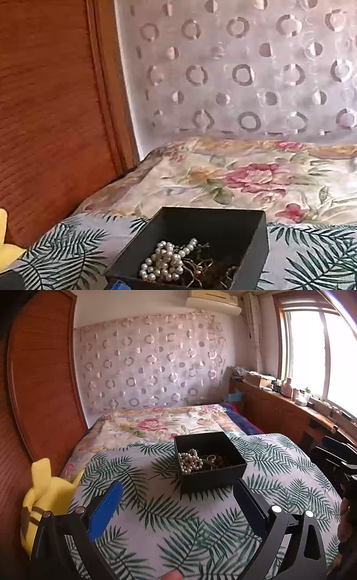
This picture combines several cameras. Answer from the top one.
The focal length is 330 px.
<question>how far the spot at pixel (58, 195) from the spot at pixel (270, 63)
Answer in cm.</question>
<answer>approx. 151 cm</answer>
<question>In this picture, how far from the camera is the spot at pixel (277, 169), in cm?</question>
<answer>approx. 125 cm</answer>
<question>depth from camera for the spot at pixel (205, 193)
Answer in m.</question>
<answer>approx. 1.15 m</answer>
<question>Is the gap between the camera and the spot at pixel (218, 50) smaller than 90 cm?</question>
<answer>no</answer>
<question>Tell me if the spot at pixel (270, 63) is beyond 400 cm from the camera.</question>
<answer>no</answer>
